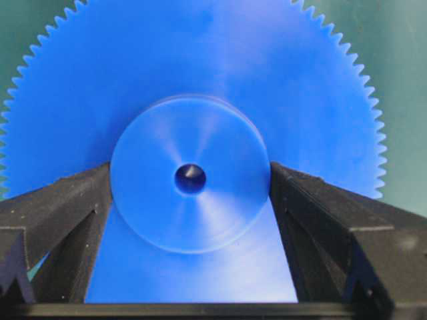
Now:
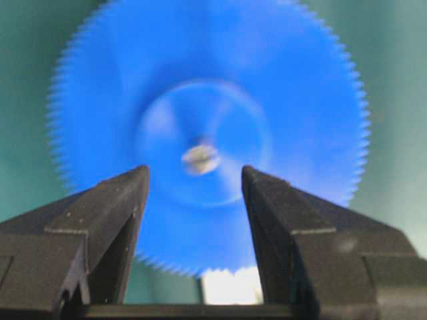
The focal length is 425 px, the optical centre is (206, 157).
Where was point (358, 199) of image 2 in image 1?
hidden
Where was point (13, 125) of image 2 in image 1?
out of view
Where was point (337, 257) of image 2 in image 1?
on the gripper
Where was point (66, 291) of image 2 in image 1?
on the gripper
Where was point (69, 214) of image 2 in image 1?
on the gripper
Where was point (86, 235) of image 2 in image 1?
on the gripper
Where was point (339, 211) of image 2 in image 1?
on the gripper
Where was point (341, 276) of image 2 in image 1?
on the gripper
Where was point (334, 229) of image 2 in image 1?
on the gripper
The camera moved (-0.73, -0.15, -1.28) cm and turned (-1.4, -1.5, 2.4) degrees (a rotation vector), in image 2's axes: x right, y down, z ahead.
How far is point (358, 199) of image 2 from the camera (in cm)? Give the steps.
Match in image 1: hidden, so can't triangulate
Estimated depth ≈ 25.3 cm
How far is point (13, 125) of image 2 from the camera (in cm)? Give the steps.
Match in image 1: out of view, so can't triangulate
Estimated depth ≈ 25.6 cm
